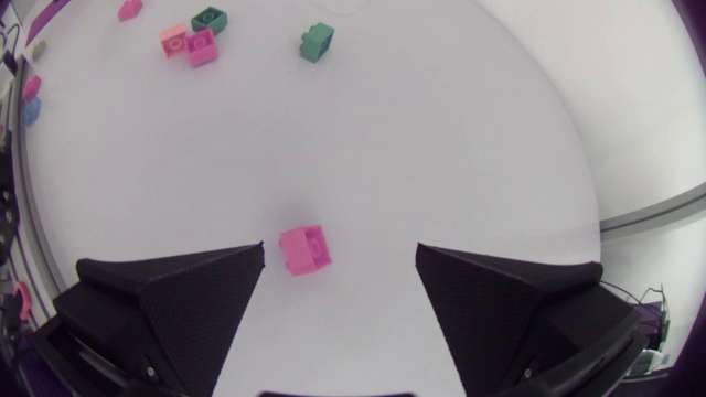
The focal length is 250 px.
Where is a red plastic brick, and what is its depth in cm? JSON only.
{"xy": [303, 250], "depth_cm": 15.9}
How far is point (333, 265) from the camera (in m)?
0.19
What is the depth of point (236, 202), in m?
0.19
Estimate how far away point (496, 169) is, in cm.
27.1
